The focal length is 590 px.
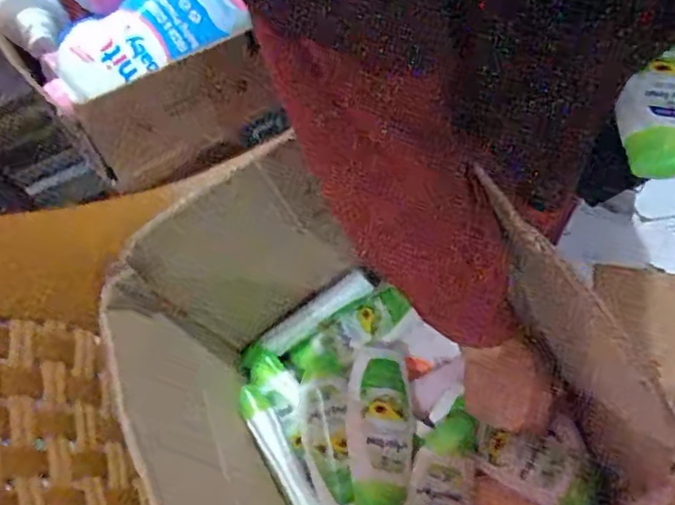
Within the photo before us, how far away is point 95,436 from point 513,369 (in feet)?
1.157

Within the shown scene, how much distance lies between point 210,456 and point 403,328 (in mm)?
236

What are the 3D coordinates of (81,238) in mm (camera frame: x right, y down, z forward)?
(-229, -13, 550)

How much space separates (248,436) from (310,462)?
66 millimetres

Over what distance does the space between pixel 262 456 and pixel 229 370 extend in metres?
0.090

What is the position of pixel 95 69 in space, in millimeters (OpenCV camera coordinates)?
(-207, -159, 520)

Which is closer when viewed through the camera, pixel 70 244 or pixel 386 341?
pixel 70 244

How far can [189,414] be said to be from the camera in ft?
1.815

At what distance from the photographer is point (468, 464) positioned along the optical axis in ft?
1.858

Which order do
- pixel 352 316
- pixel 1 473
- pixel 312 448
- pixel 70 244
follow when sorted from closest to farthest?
pixel 1 473
pixel 70 244
pixel 312 448
pixel 352 316

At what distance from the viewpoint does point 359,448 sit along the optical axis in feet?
1.906

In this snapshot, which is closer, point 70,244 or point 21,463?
point 21,463

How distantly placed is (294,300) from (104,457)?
24.6cm

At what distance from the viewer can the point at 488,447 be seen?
57.3 centimetres

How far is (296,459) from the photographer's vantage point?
1.958 feet

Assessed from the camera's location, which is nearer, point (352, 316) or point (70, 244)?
point (70, 244)

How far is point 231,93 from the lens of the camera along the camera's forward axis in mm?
591

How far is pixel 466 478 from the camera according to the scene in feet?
1.834

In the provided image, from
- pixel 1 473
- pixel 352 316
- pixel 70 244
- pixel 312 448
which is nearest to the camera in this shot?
pixel 1 473

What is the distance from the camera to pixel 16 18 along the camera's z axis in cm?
60.6

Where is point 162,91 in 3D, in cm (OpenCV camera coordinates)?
(-16.0, -15.0, 55.4)

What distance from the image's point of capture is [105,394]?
527 mm

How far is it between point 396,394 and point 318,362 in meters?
0.098
